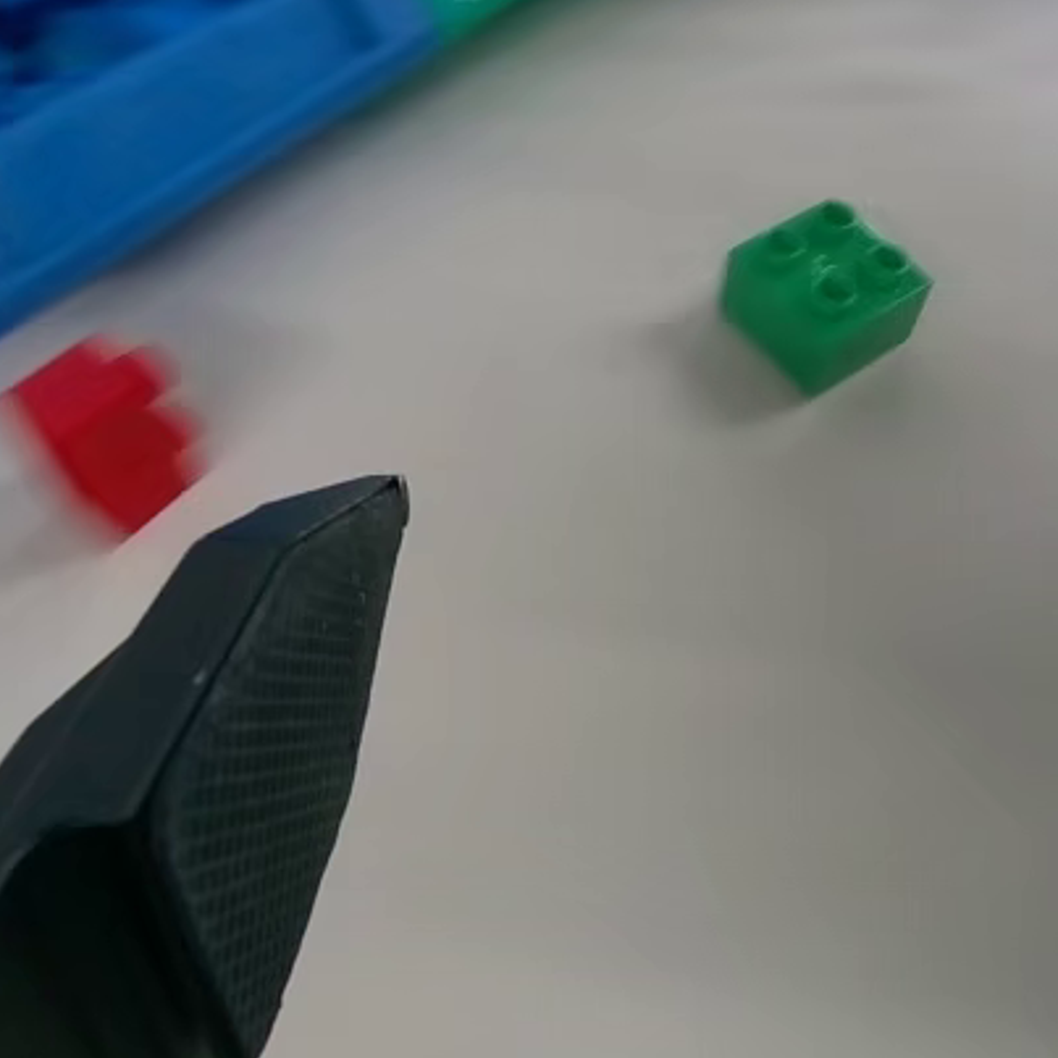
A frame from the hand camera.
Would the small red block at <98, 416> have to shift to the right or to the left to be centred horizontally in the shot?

right

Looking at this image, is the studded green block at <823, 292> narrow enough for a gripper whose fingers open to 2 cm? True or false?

false

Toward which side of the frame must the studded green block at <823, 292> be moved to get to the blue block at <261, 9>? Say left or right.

left

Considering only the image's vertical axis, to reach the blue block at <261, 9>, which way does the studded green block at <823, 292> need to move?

up

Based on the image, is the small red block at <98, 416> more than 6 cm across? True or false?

false

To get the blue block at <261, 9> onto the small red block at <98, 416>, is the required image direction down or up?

down

